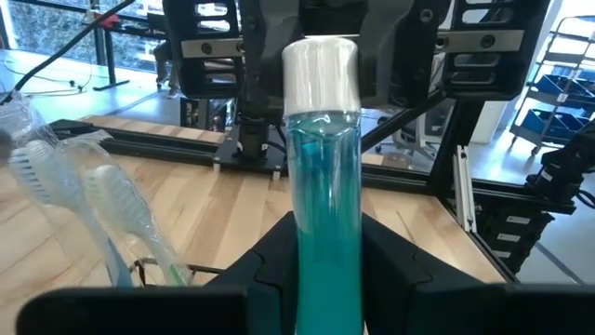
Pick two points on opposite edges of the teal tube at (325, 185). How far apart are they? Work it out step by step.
True span ≈ 1.9 cm
Edges: (291, 187), (361, 184)
Apparent span = sqrt((361 - 291)^2 + (187 - 184)^2) = 70 px
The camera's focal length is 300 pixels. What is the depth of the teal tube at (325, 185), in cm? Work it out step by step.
Distance = focal length * true span / apparent span = 300 * 1.9 / 70 = 8.1 cm
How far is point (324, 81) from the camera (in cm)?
8.1
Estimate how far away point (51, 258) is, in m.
0.302
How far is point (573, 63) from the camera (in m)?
3.365
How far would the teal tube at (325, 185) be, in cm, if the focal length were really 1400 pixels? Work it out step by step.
Distance = focal length * true span / apparent span = 1400 * 1.9 / 70 = 38.0 cm
